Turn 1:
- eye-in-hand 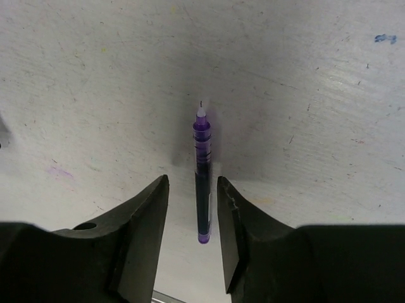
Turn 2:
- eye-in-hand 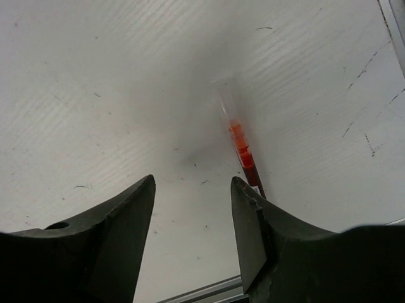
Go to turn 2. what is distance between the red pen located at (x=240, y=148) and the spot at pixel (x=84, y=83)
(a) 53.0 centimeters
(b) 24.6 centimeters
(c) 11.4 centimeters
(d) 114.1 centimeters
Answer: c
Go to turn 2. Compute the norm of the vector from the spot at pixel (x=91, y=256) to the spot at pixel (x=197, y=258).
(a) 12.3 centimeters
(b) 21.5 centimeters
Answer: b
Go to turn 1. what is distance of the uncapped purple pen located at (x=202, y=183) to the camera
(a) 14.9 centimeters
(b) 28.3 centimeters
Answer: a
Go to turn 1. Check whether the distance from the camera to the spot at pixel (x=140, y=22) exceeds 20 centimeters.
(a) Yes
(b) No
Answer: b
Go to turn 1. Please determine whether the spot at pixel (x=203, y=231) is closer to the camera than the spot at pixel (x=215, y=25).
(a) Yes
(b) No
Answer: b
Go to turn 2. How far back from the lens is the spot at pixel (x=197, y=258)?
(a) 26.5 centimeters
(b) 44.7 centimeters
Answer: a
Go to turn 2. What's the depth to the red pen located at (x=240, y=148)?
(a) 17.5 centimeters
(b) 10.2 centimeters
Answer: a
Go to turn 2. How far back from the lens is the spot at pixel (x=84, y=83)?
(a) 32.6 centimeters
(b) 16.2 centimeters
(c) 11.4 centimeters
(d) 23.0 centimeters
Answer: b
